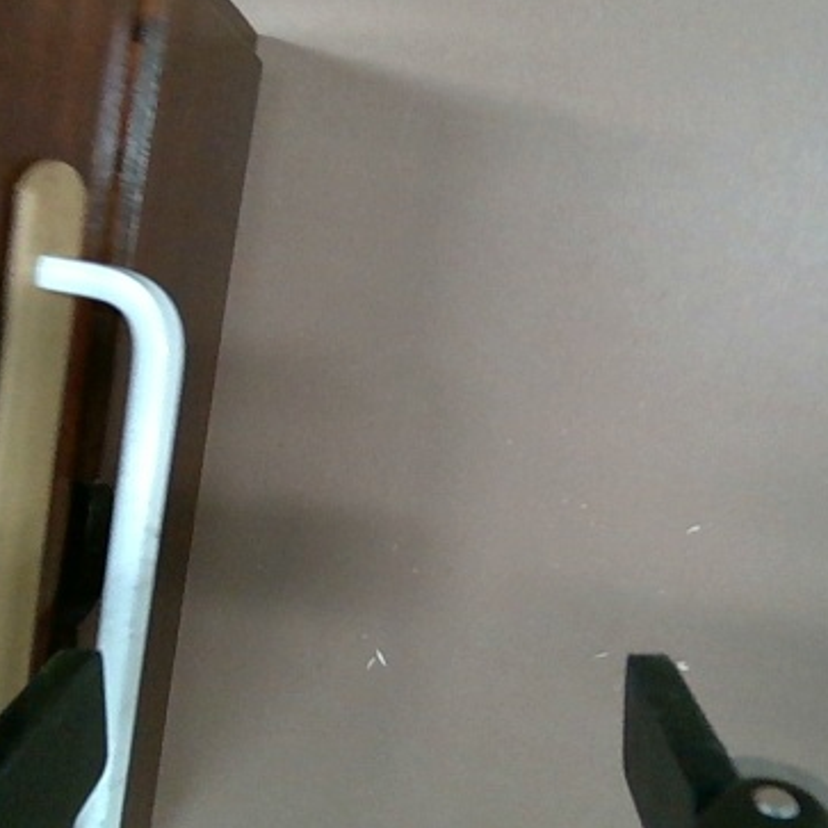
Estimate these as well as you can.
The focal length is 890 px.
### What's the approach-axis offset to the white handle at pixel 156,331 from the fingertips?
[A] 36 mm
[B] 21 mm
A

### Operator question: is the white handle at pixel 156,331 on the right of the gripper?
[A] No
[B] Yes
A

